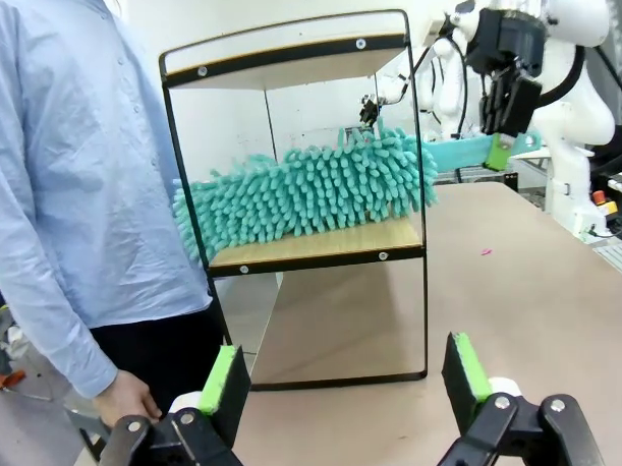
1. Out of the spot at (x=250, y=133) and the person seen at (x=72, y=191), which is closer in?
the person seen at (x=72, y=191)
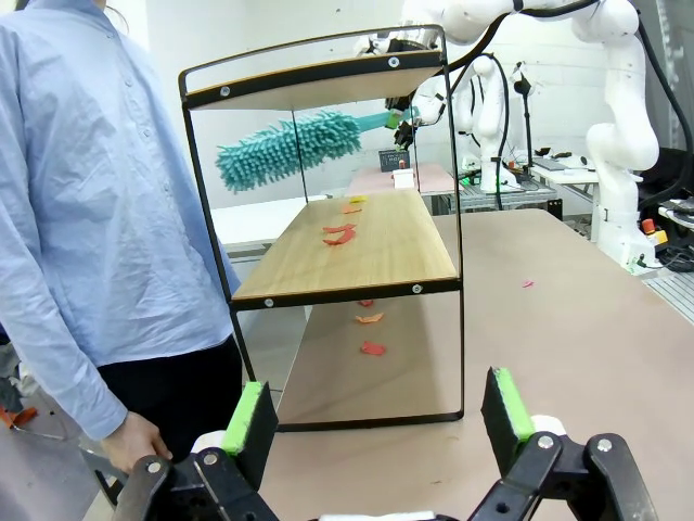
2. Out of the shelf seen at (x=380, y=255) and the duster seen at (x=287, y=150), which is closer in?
the shelf
